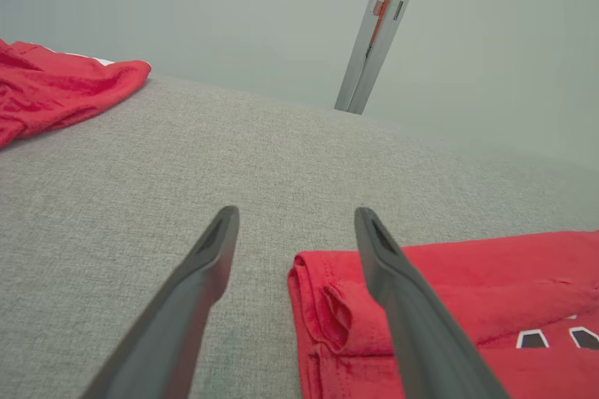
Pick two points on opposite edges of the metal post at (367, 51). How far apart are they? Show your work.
Actual size ≈ 7.8 cm
Edge pixels: (353, 46), (385, 58)
Size in pixels = √((385 - 353)² + (58 - 46)²) = 34 px
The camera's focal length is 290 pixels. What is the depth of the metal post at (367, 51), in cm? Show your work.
Distance from the camera = focal length · actual size / size in pixels = 290 · 7.8 / 34 = 66.5 cm
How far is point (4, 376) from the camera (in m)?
0.117
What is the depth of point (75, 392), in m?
0.120
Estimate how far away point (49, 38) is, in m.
0.613
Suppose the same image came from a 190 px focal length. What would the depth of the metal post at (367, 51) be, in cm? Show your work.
Distance from the camera = focal length · actual size / size in pixels = 190 · 7.8 / 34 = 43.6 cm
